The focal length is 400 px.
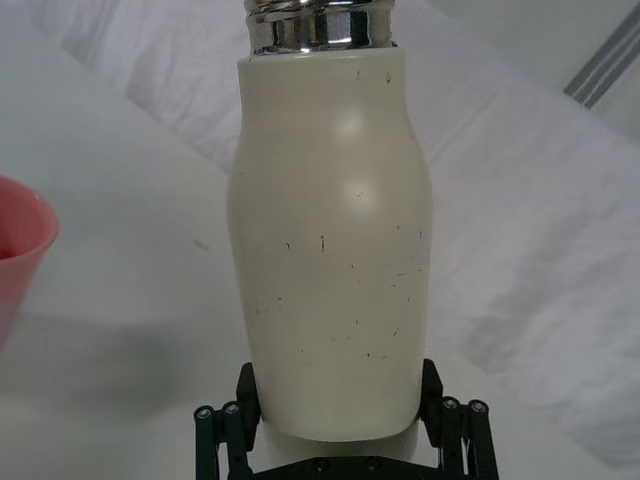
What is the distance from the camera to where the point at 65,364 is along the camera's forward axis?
0.224 metres

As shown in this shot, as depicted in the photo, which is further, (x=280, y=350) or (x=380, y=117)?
(x=280, y=350)

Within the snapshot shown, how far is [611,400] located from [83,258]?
0.642m

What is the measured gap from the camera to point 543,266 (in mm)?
499

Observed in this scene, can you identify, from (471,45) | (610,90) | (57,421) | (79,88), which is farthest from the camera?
(610,90)

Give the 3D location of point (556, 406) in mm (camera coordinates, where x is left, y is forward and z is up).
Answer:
(-327, 547, -225)

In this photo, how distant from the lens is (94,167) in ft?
1.296

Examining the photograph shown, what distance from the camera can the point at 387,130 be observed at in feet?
0.343

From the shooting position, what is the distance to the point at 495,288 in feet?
1.722

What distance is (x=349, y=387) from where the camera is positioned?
12.9 centimetres

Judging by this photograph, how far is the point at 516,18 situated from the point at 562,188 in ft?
1.107

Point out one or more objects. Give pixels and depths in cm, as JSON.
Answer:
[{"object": "thermos", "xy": [329, 241], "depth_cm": 10.6}]

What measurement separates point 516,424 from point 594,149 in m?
0.328

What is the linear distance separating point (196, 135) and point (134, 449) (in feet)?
1.605

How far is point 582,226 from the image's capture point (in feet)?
1.553

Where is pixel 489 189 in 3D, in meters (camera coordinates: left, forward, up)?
(-0.208, 0.492, 0.071)

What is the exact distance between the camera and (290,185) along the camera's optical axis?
10.4cm

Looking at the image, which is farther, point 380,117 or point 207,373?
point 207,373
